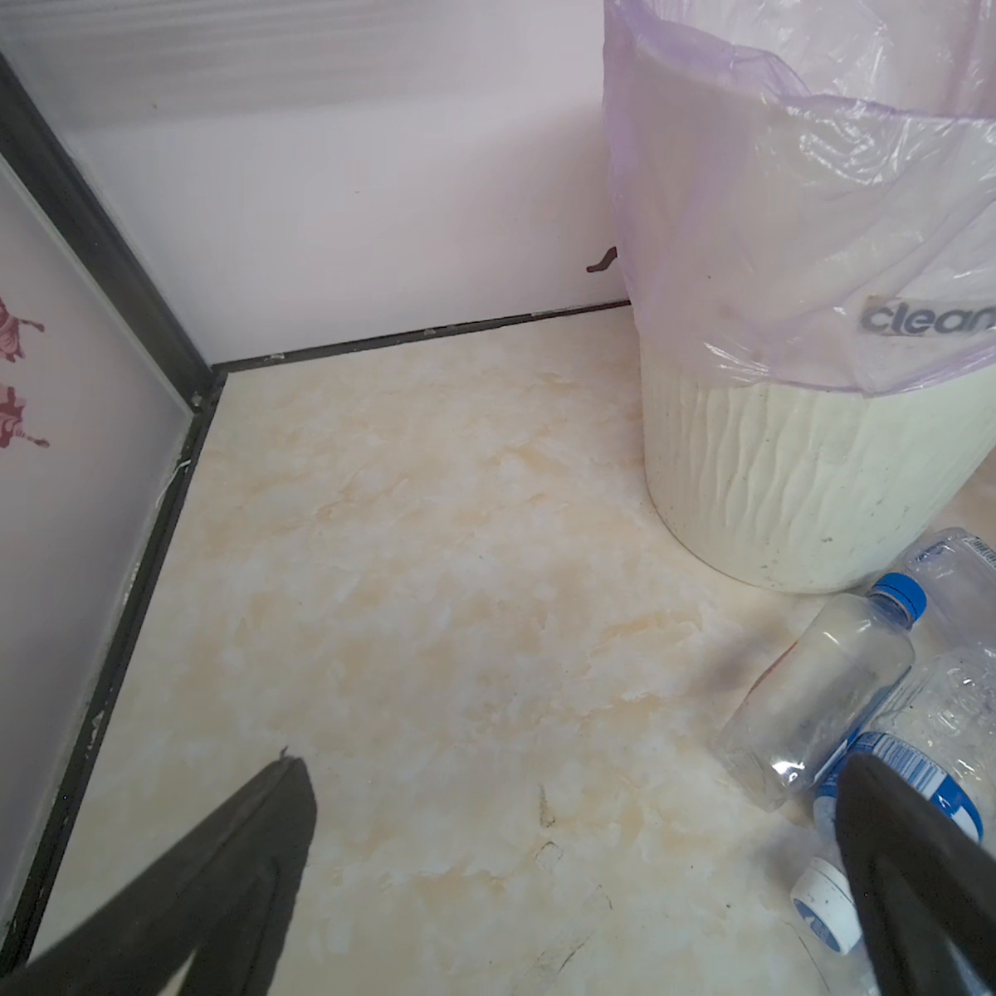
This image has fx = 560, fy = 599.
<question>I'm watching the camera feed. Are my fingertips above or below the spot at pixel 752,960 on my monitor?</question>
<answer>above</answer>
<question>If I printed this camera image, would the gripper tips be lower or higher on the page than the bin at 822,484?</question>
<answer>lower</answer>
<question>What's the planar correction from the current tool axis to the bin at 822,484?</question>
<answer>right: 0.141 m, down: 0.052 m</answer>
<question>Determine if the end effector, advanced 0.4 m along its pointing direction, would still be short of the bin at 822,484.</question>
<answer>no</answer>
